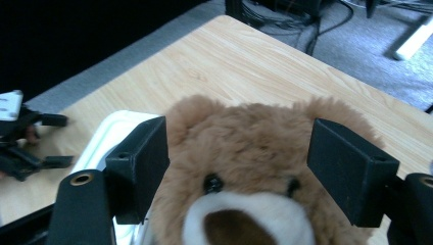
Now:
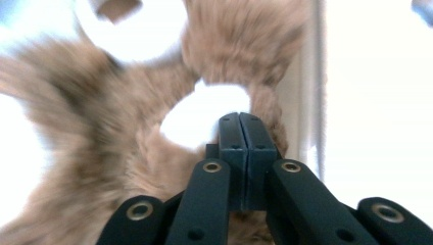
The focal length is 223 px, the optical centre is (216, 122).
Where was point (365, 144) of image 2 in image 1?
out of view
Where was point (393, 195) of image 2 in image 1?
out of view
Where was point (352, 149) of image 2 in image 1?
out of view
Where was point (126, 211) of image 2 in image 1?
on the gripper
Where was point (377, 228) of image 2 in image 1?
on the gripper
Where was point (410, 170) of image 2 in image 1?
out of view
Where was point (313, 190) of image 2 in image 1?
on the gripper
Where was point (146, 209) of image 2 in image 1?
on the gripper
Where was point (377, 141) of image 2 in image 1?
out of view
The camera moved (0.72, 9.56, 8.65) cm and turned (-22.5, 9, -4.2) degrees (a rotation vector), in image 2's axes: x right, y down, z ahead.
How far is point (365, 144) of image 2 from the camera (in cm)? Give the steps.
Same point in image 1: out of view, so can't triangulate
Depth by eye ≈ 22.6 cm
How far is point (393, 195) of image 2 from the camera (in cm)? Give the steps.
Same point in image 1: out of view, so can't triangulate
Depth by eye ≈ 21.6 cm
